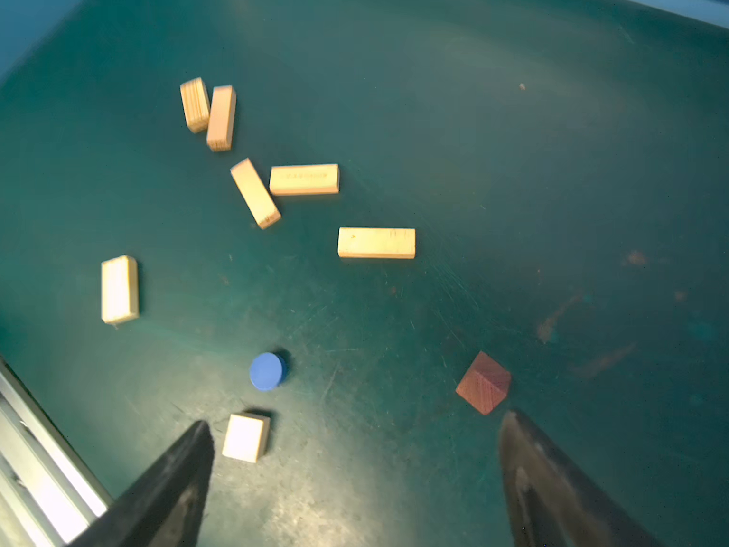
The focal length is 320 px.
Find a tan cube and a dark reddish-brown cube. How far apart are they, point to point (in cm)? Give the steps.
Tan cube: pixel (247, 438), depth ≈ 26.6 cm
Dark reddish-brown cube: pixel (482, 381), depth ≈ 26.0 cm
Difference in the image plane ≈ 20.0 cm
Depth difference = 26.6 − 26.0 = 0.6 cm
Distance = √(difference in the image plane² + depth difference²) = √(20.0² + 0.6²) = 20.0 cm
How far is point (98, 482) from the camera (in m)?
0.287
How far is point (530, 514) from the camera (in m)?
0.080
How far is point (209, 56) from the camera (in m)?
0.437
